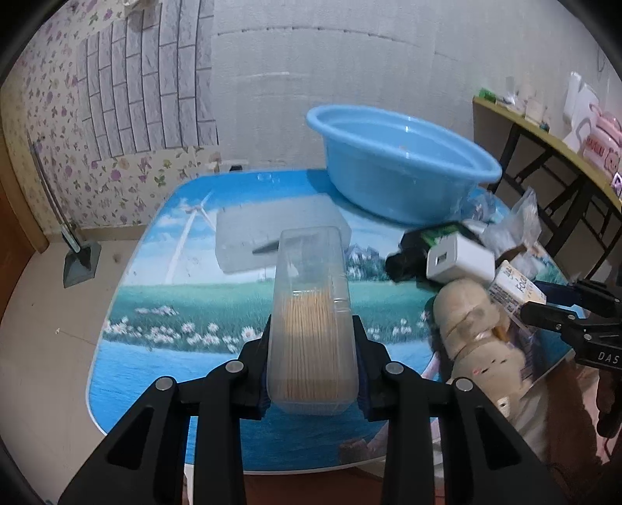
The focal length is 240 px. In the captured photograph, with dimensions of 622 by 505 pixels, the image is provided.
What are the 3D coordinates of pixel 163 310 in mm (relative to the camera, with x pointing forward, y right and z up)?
(162, -120, -41)

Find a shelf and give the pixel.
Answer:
(565, 148)

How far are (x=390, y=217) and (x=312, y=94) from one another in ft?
1.950

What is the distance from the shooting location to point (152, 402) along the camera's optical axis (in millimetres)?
52

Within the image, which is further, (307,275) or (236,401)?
(307,275)

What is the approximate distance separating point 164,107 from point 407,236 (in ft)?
2.819

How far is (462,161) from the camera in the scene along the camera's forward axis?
28.1 cm

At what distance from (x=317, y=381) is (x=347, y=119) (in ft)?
1.177

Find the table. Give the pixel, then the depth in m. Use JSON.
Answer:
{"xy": [155, 310], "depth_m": 0.161}

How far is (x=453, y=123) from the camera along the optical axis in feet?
2.125

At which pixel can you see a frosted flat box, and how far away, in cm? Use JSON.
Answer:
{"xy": [271, 232], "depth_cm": 18.8}

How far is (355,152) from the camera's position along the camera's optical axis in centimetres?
20.1

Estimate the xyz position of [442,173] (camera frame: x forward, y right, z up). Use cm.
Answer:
(16.4, 10.5, 7.0)

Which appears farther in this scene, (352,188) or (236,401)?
(352,188)

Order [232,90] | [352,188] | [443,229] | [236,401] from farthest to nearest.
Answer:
[232,90], [352,188], [443,229], [236,401]

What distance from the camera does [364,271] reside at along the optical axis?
20.3cm

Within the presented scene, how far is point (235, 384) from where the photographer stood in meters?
0.070

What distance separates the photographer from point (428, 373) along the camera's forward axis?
13.8cm

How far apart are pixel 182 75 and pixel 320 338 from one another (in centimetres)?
85.8

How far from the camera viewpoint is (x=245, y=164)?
0.777 m
